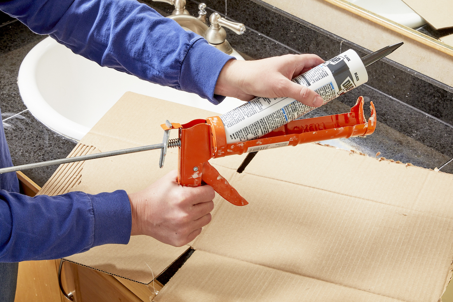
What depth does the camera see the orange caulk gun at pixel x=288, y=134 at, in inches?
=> 33.3 in
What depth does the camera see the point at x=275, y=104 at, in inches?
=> 32.7 in
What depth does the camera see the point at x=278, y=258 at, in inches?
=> 34.1 in
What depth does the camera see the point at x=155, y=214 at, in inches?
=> 33.9 in
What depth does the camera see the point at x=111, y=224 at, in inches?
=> 33.0 in
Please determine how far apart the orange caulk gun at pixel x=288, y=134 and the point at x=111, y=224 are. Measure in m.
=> 0.280 m
